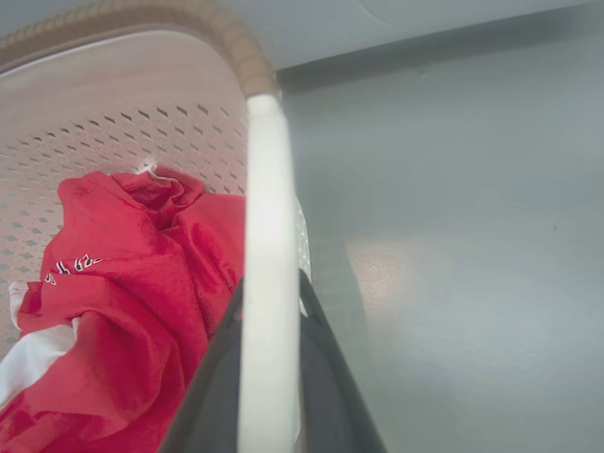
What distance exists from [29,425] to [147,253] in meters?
0.092

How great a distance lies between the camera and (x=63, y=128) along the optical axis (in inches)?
6.86

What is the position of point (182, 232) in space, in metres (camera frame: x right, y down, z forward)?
(-0.068, 0.003, 0.170)

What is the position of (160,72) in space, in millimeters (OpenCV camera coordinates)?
(-69, -76, 151)

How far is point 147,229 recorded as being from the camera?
16.1 cm

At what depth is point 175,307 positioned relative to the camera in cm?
15.1

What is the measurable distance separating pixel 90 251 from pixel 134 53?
0.103 metres

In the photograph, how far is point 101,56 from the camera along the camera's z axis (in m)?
0.142

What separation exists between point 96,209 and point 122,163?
0.133 feet

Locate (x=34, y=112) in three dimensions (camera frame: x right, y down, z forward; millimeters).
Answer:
(-153, -66, 165)

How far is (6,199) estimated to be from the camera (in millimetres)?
197

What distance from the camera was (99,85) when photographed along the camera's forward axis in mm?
156

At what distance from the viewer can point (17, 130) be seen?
172mm

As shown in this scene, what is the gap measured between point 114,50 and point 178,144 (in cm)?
5.6

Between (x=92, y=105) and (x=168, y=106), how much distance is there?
0.146 feet

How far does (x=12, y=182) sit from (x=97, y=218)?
91 millimetres

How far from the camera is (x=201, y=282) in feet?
0.533

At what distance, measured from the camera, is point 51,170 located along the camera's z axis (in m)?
0.194
